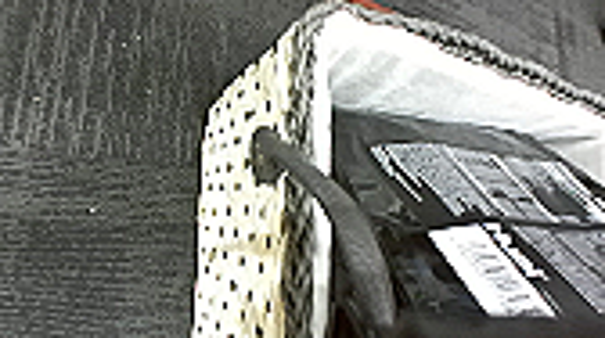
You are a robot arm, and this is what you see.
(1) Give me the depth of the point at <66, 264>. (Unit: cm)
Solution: Roughly 24.0 centimetres from the viewpoint.
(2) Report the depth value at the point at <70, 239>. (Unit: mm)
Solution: It's roughly 242 millimetres from the lens.
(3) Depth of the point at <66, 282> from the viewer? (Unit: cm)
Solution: It's about 23.8 centimetres away.
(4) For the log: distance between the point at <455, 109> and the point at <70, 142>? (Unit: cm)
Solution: 31.4 centimetres
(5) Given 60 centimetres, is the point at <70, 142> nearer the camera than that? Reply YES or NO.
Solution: YES
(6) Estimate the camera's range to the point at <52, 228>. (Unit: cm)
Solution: It's about 23.8 centimetres away.
